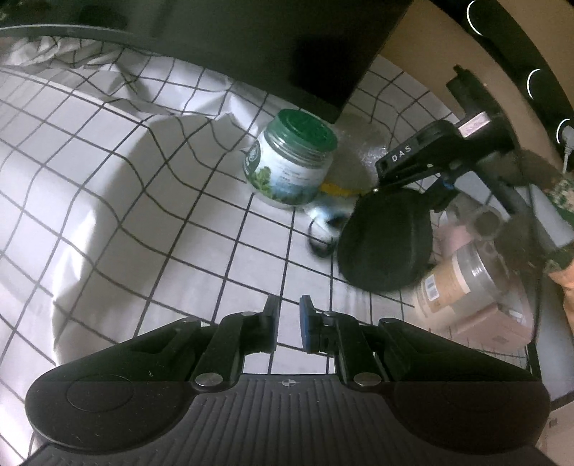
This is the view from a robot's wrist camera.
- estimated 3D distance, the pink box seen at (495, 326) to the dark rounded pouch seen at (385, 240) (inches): 9.5
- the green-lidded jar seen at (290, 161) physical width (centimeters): 7.4
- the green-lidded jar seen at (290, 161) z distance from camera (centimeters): 22.8
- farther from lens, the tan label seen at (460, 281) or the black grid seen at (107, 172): tan label
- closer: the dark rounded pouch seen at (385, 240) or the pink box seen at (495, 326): dark rounded pouch
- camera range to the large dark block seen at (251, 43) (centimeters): 20.7
